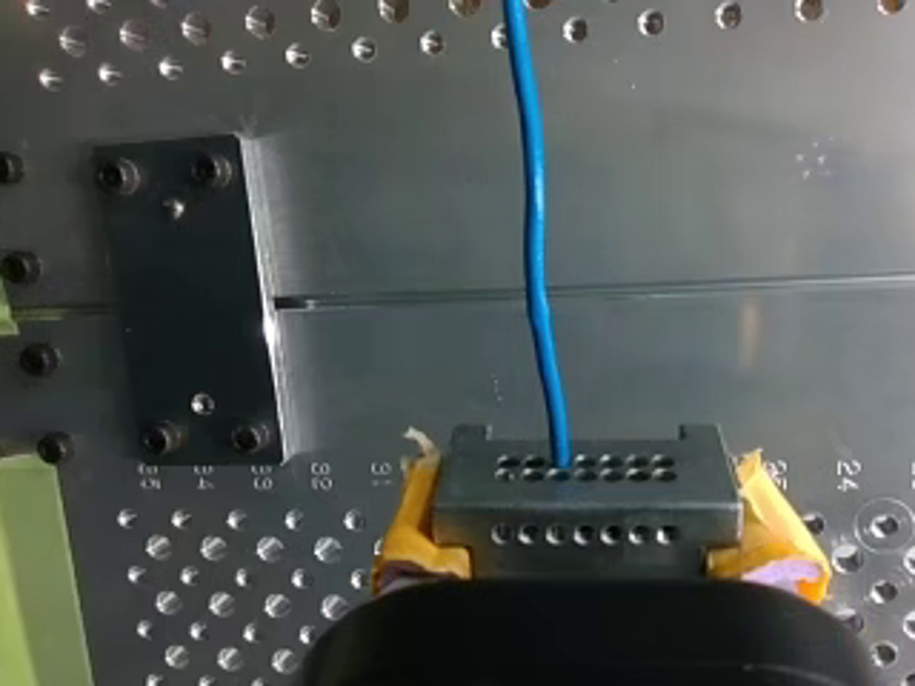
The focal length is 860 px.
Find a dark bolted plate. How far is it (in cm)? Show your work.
Location: (187, 292)
Endpoints: (164, 140), (208, 463)
Size in pixels = √((208 - 164)² + (463 - 140)²) = 326 px
Real size ≈ 9.9 cm
Distance from the camera = focal length × real size / size in pixels = 860 × 9.9 / 326 = 26.1 cm
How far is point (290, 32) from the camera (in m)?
0.243
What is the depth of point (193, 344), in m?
0.266
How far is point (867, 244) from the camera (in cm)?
23.0
